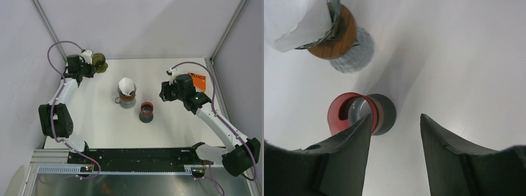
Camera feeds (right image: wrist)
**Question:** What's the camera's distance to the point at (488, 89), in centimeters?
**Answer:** Roughly 31.5 cm

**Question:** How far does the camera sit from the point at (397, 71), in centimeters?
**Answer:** Roughly 35.1 cm

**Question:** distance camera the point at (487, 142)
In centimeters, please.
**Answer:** Roughly 31.0 cm

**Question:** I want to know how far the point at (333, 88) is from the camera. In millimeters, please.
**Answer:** Roughly 377 mm

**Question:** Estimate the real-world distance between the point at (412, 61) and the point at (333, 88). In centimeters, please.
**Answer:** Roughly 19.2 cm

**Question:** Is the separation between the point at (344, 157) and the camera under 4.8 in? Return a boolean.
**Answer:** True

